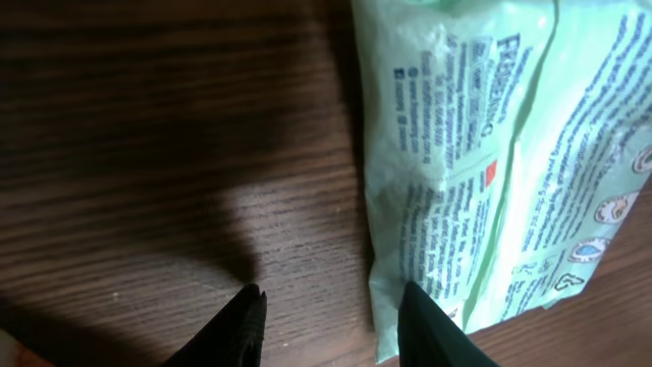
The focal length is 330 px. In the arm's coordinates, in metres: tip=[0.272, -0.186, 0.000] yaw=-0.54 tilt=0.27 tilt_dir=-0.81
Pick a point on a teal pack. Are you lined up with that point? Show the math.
Teal pack: pixel (507, 82)
Spot straight below the gripper: (315, 275)
Gap right in the image: about 0.042 m
Gap up in the image: about 0.061 m
Image right, in the arm's axes = (cos(yaw), sin(yaw)) = (cos(-0.54), sin(-0.54)) = (0.858, -0.514)
Image up, in the arm's axes = (-sin(yaw), cos(yaw)) = (0.514, 0.858)
Move = gap right * image right + gap up * image up = 0.042 * (0.858, -0.514) + 0.061 * (0.514, 0.858) = (0.067, 0.031) m
Goal = tip + move = (0.272, -0.186) + (0.067, 0.031) = (0.339, -0.155) m
Length of the move = sqrt(0.067^2 + 0.031^2) = 0.074 m
Lined up (within 0.02 m)? 0.074 >= 0.02, so no
